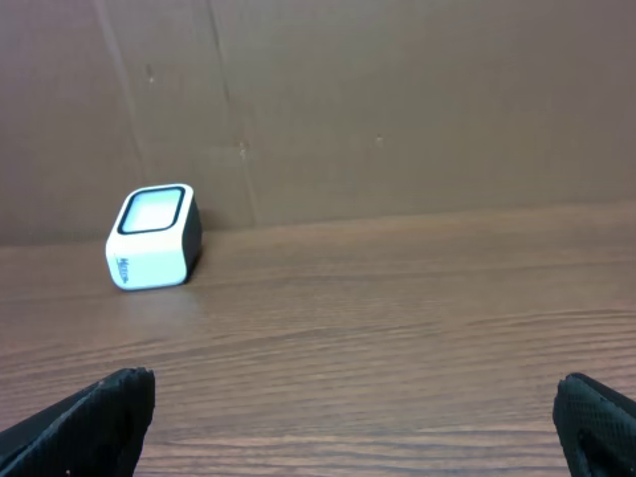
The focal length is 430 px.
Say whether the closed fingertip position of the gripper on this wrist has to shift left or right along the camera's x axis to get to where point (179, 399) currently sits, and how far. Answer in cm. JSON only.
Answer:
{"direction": "left", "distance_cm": 11.8}

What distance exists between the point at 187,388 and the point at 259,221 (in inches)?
13.26

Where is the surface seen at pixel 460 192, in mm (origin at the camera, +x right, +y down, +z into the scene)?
(209, -67, 615)

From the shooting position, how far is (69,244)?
693mm

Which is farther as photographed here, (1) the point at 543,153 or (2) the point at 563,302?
(1) the point at 543,153

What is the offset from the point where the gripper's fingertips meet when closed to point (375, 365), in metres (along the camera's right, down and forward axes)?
(0.041, 0.072, 0.263)

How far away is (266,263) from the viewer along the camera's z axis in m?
0.554

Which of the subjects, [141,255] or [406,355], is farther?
[141,255]

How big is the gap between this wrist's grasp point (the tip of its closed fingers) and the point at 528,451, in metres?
0.236

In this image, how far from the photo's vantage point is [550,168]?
1.923 feet

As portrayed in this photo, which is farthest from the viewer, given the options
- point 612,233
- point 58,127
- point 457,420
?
point 58,127

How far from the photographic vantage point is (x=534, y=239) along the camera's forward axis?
0.515m

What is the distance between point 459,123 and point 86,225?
22.87 inches

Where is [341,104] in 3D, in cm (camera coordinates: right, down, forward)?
(3.2, -18.0, 57.4)

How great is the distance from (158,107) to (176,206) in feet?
0.498

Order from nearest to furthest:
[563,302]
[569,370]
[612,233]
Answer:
[569,370]
[563,302]
[612,233]

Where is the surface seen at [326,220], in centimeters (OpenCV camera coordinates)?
(1.5, -2.7, 65.2)

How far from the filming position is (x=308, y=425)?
1.023ft

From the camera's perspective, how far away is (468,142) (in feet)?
1.906

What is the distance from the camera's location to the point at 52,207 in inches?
27.04

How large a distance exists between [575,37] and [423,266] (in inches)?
13.74

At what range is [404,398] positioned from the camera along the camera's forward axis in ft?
1.051

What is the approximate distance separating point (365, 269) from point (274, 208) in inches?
8.20

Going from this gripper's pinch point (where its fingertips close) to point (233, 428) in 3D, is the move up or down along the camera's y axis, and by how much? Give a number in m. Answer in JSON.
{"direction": "down", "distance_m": 0.105}

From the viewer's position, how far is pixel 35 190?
676 millimetres

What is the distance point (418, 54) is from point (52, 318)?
21.00 inches

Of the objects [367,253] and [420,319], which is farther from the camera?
[367,253]
